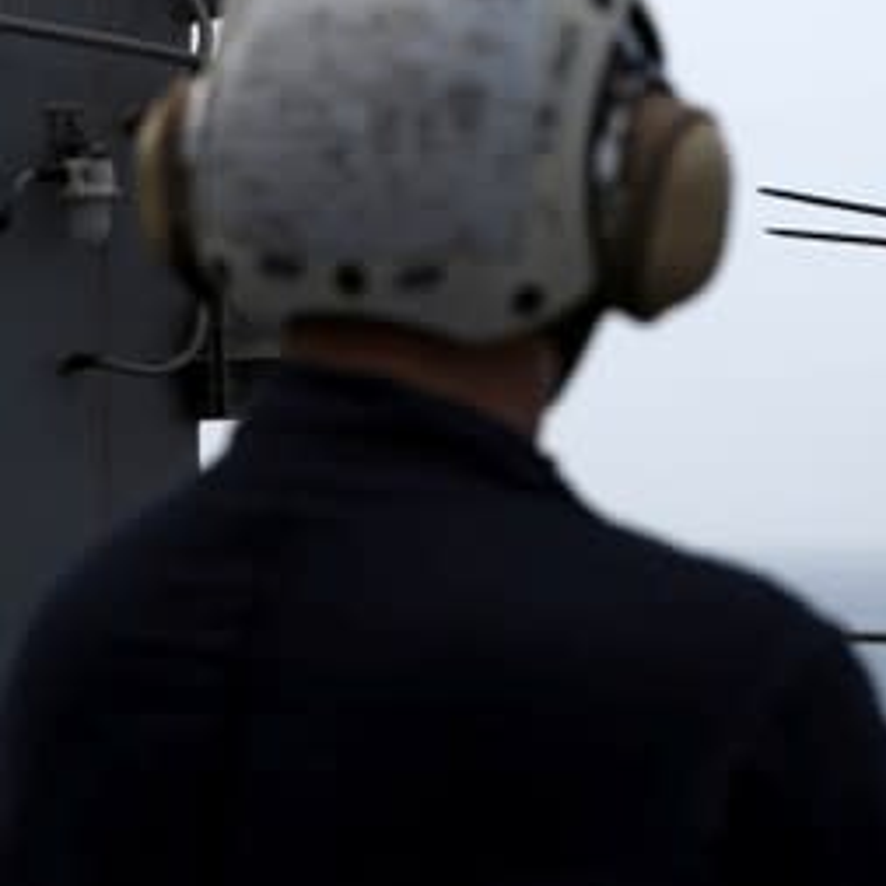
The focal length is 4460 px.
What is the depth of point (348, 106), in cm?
199.4
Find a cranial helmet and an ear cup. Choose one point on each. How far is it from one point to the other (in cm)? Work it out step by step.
Cranial helmet: at (432, 127), depth ≈ 199.1 cm
Ear cup: at (667, 208), depth ≈ 206.5 cm
Gap in the image plane ≈ 10.8 cm
Depth gap = 206.5 - 199.1 = 7.4 cm
Total distance = √(gap in the image plane² + depth gap²) = √(10.8² + 7.4²) = 13.1 cm
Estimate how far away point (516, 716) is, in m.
1.972
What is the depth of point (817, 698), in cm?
198.4
